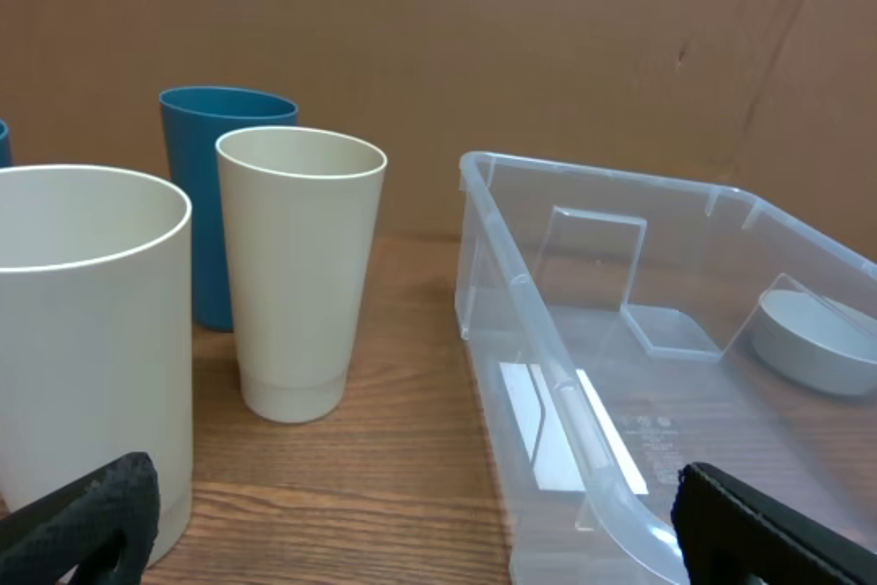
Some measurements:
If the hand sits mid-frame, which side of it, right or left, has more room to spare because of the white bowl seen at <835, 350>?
left

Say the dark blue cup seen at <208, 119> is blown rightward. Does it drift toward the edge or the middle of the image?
the middle

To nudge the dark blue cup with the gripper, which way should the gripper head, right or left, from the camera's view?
left

